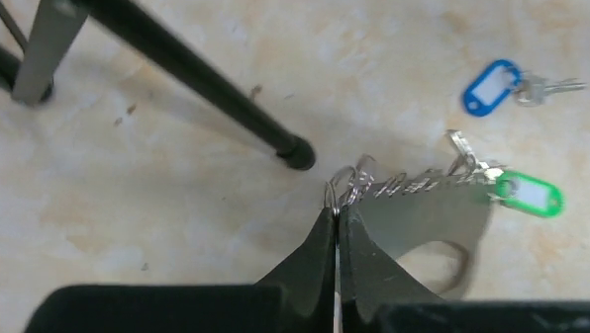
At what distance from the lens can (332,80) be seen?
0.898 feet

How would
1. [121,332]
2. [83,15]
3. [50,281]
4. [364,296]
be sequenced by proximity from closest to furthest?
1. [121,332]
2. [364,296]
3. [83,15]
4. [50,281]

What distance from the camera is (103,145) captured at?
263 millimetres

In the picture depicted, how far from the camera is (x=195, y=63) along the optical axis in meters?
0.16

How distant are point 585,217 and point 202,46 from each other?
0.888ft

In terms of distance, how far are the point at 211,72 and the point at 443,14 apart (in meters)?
0.19

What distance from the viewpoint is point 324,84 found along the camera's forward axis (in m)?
0.27

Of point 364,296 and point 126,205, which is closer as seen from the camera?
point 364,296

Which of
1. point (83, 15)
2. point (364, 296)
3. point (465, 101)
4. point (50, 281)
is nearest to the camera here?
point (364, 296)

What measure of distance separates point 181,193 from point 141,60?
0.09 m

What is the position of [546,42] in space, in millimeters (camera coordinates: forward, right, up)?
(282, 178, 88)

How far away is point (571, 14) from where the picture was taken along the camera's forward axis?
0.942ft

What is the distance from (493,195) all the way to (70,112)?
0.26m

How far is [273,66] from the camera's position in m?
0.28

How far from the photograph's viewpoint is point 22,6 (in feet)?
0.92

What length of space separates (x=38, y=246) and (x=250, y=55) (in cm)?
16.3

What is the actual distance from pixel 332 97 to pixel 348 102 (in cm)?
1.1

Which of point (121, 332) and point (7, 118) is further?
point (7, 118)

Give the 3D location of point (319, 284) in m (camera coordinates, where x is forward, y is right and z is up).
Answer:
(0.082, 0.005, -0.023)

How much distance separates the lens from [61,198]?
0.26 m

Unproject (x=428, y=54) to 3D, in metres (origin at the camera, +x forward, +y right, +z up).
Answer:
(0.278, 0.090, 0.075)

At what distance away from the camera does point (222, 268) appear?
25.0 cm
